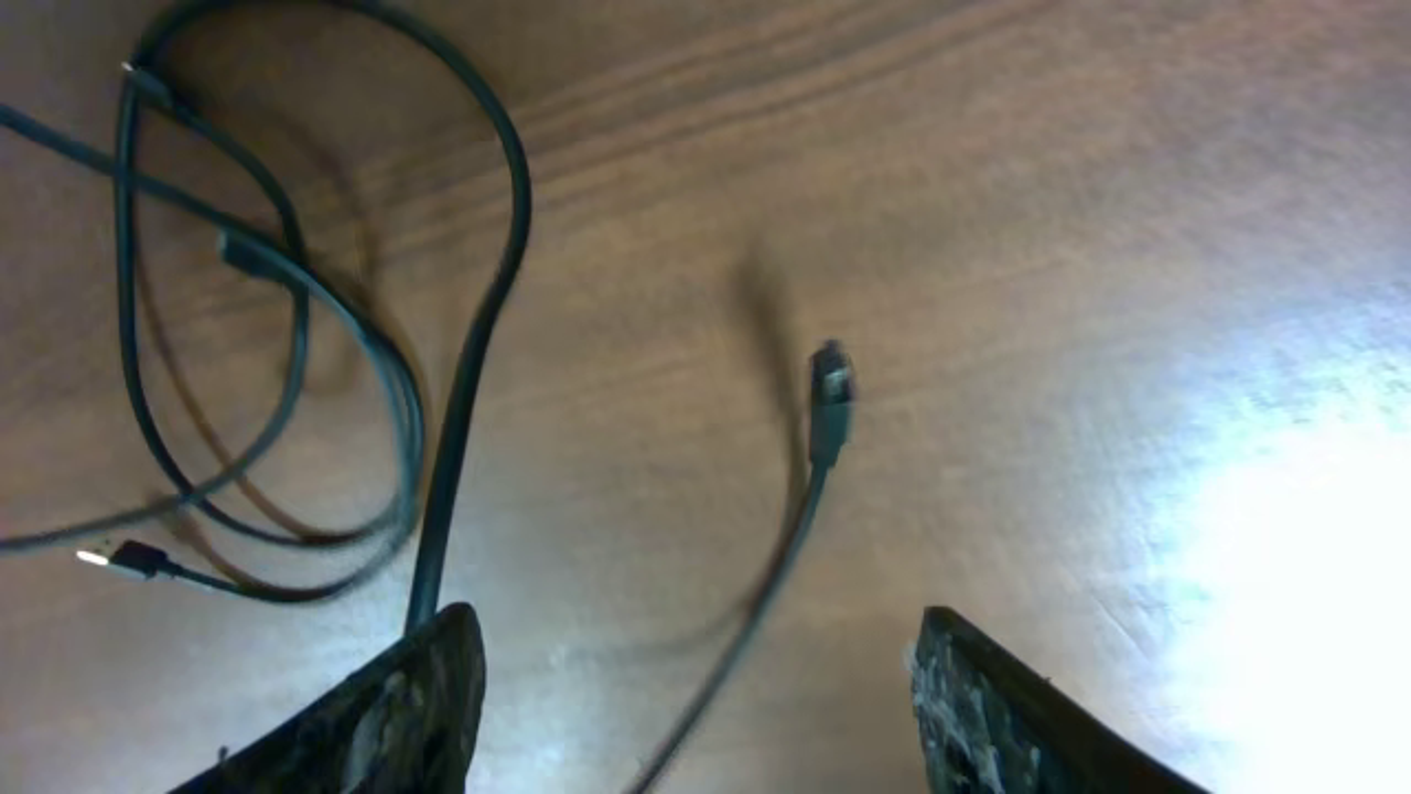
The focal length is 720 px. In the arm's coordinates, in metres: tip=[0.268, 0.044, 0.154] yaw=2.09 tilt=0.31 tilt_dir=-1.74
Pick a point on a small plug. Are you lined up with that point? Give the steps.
Small plug: pixel (830, 395)
Spot straight below the gripper: (816, 387)
Gap right in the image: about 0.005 m
Gap up in the image: about -0.003 m
Image right, in the arm's axes = (cos(yaw), sin(yaw)) = (cos(2.09), sin(2.09)) = (-0.496, 0.868)
Image up, in the arm's axes = (-sin(yaw), cos(yaw)) = (-0.868, -0.496)
Move = gap right * image right + gap up * image up = 0.005 * (-0.496, 0.868) + (-0.003) * (-0.868, -0.496) = (0.000, 0.006) m
Target = tip + move = (0.268, 0.044) + (0.000, 0.006) = (0.268, 0.050) m
Distance to move = sqrt(0.000^2 + 0.006^2) = 0.006 m
Lined up (within 0.02 m)? 0.006 < 0.02, so yes
